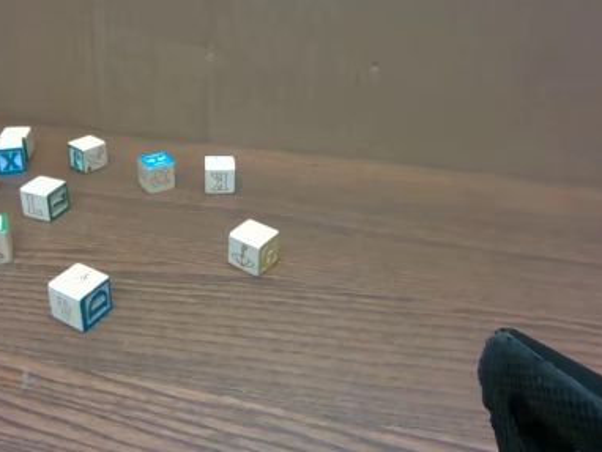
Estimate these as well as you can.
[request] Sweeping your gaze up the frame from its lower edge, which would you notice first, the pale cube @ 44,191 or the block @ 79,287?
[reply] the block
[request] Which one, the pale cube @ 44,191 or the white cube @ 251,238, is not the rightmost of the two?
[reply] the pale cube
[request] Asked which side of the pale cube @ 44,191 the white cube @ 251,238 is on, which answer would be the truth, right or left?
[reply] right
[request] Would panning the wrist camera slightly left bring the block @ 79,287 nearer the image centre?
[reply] yes
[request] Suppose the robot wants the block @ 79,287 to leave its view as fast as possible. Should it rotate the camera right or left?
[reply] right
